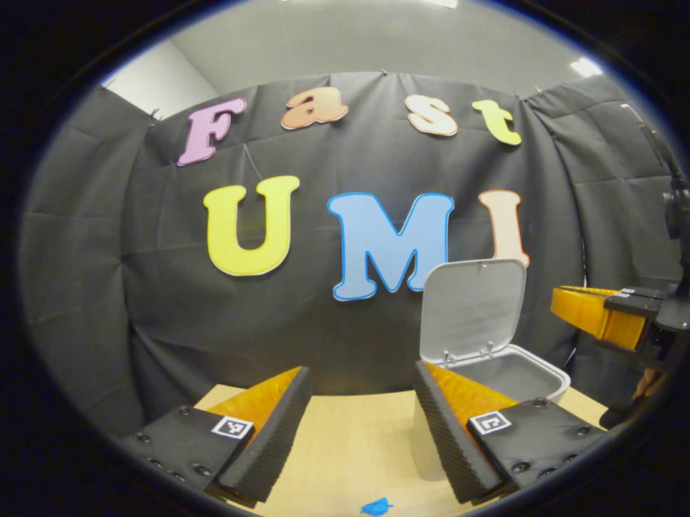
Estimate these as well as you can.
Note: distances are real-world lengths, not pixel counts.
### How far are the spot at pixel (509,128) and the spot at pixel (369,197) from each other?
Approx. 28.8 in.

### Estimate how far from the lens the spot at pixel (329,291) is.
Approx. 26.3 in.

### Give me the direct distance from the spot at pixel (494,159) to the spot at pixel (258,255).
Approx. 36.4 in.

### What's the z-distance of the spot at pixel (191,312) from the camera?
Approx. 26.3 in.

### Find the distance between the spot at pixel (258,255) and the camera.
Approx. 26.6 in.

